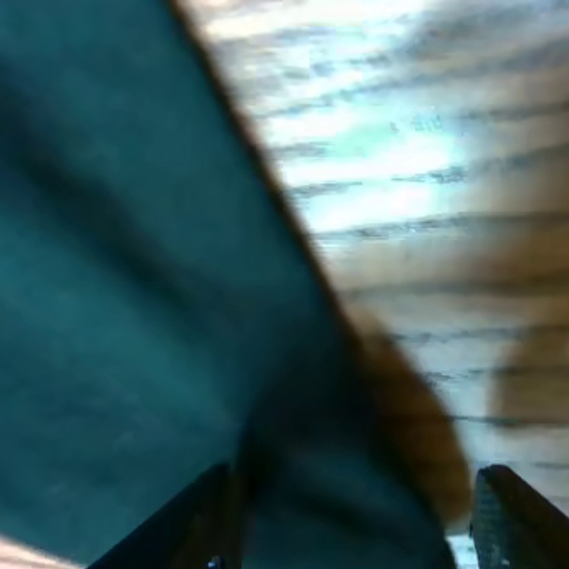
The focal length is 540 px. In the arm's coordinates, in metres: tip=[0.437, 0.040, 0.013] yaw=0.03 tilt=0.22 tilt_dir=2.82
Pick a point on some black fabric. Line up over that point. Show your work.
Black fabric: at (85, 321)
Going straight down, the gripper lands at: (374, 437)
Gap right in the image: about -0.062 m
Gap up in the image: about 0.021 m
Image right, in the arm's axes = (cos(yaw), sin(yaw)) = (cos(0.03), sin(0.03)) = (1.000, 0.030)
Image up, in the arm's axes = (-sin(yaw), cos(yaw)) = (-0.030, 1.000)
Move = gap right * image right + gap up * image up = -0.062 * (1.000, 0.030) + 0.021 * (-0.030, 1.000) = (-0.063, 0.019) m
Goal = tip + move = (0.437, 0.040) + (-0.063, 0.019) = (0.374, 0.059) m
Length of the move = sqrt((-0.063)^2 + 0.019^2) = 0.066 m
Lined up before the move (within 0.02 m)? 0.066 >= 0.02, so no
